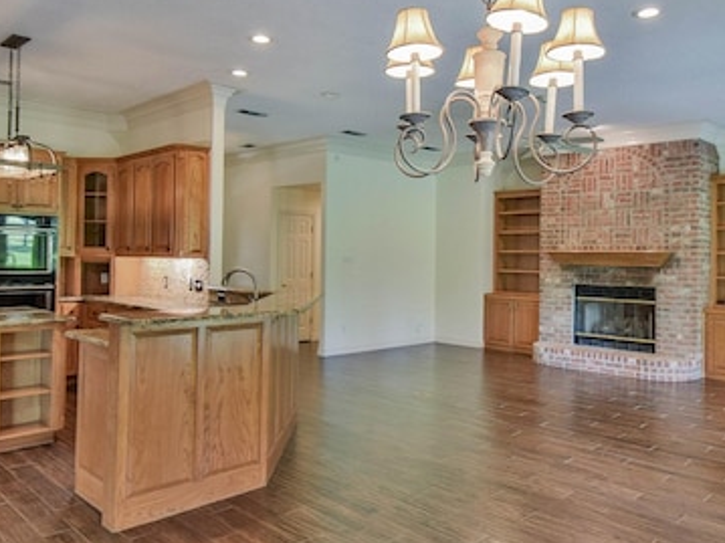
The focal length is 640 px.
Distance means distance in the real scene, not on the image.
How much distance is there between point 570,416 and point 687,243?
308cm

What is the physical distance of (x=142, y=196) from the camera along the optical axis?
21.4 feet

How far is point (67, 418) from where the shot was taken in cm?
548

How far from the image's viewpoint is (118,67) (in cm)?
536

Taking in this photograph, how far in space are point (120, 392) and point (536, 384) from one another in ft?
16.3

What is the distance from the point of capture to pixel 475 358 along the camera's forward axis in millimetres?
8758

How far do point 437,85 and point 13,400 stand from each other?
14.0ft

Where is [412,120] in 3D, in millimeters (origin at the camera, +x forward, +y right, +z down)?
(2587, 210, -625)

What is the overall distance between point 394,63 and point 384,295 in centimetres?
684

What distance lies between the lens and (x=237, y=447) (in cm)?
380

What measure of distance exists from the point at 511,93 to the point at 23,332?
3995 millimetres

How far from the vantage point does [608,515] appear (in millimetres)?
3560

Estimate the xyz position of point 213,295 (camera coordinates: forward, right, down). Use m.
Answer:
(5.91, -1.37, 0.22)

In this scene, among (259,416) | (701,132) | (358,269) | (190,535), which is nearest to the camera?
(190,535)

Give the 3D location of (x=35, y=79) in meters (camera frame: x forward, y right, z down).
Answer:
(5.84, -2.99, -1.77)

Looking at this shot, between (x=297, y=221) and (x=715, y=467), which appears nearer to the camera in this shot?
(x=715, y=467)

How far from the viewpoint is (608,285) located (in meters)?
8.20

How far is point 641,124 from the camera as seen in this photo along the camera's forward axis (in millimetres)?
7310

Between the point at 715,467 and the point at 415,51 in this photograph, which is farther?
the point at 715,467

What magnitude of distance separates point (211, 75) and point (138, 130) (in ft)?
6.30

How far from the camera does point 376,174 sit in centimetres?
928

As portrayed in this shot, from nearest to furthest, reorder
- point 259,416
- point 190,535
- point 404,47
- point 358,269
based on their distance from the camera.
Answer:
point 404,47 < point 190,535 < point 259,416 < point 358,269
